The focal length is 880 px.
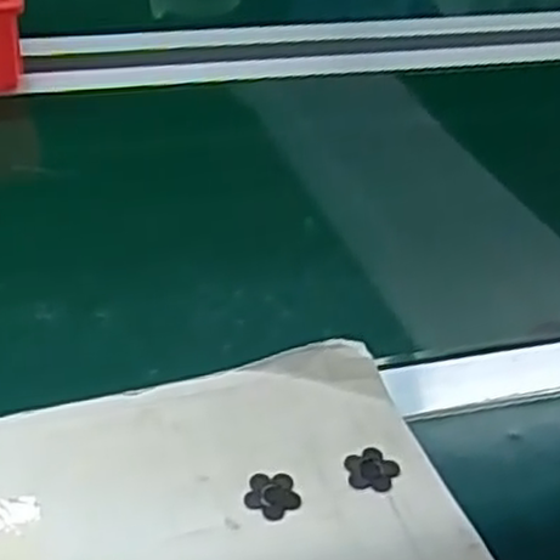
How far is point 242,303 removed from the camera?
0.546 m

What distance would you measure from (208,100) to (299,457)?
436 mm

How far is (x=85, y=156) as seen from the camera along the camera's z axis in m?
0.773

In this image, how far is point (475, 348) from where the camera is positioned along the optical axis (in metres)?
0.521

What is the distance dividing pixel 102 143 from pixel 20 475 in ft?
1.411

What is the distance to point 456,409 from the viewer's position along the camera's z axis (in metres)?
0.472

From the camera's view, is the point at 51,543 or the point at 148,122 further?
the point at 148,122

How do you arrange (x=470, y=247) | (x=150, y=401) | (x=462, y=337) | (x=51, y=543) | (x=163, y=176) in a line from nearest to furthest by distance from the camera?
(x=51, y=543) → (x=150, y=401) → (x=462, y=337) → (x=470, y=247) → (x=163, y=176)

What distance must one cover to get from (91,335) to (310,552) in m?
0.188

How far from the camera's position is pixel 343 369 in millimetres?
475

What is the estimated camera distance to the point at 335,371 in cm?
47.5

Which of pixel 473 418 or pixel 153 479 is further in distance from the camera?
pixel 473 418

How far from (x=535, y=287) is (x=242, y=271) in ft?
0.630

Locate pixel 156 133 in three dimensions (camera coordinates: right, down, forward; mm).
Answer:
(-108, -127, 775)

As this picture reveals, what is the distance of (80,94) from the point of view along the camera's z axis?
82.2cm

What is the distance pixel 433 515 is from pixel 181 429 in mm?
131

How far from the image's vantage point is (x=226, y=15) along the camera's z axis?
3.974 feet

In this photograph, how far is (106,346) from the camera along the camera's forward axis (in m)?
0.493

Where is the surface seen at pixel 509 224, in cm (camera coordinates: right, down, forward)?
(16.6, -4.0, 64.8)

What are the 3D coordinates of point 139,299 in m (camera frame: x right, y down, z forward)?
(-0.085, 0.012, 0.528)

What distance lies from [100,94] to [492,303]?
17.02 inches

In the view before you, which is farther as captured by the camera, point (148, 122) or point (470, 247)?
point (148, 122)

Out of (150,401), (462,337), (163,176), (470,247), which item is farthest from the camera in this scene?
(163,176)
